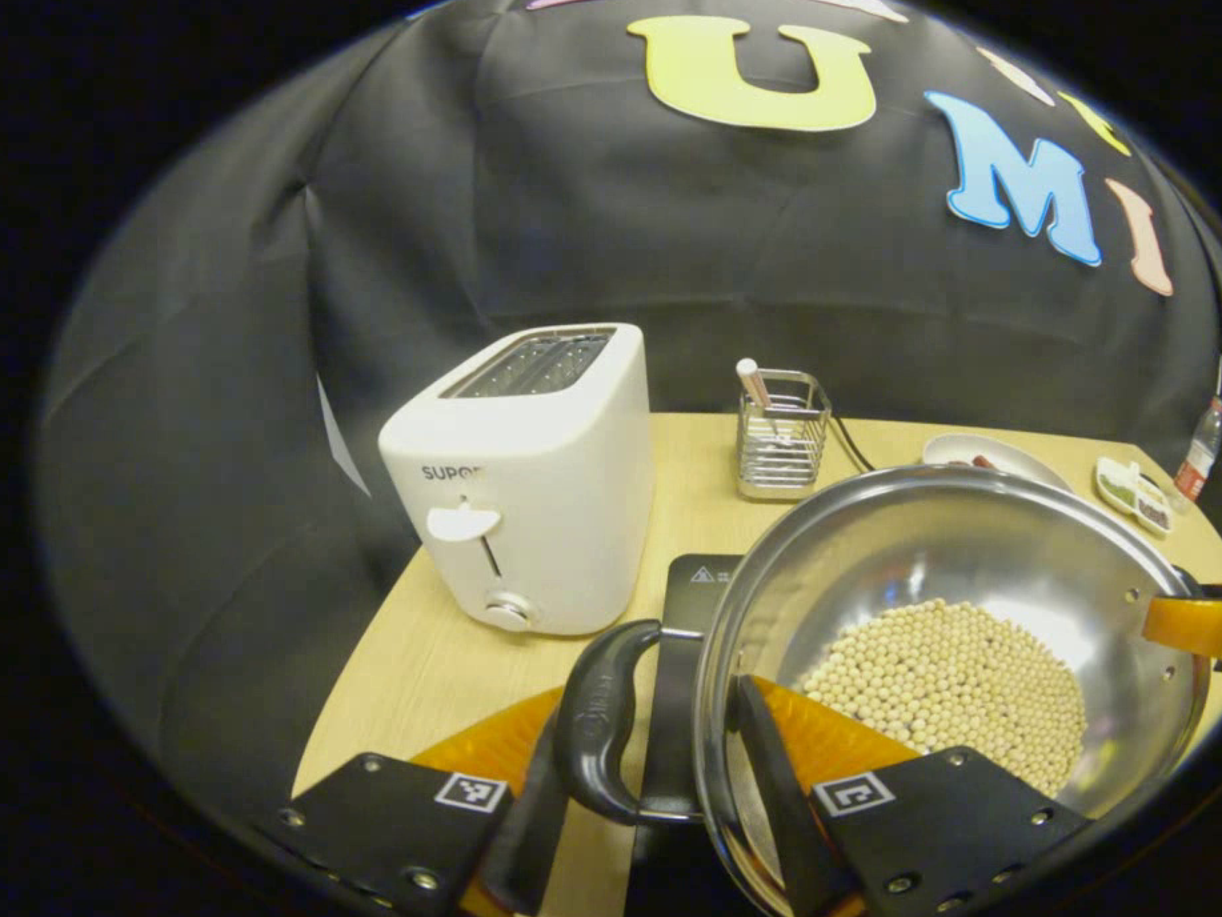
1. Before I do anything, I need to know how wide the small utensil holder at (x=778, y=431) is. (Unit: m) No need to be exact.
0.08 m.
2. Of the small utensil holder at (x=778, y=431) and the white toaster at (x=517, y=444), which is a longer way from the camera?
The small utensil holder.
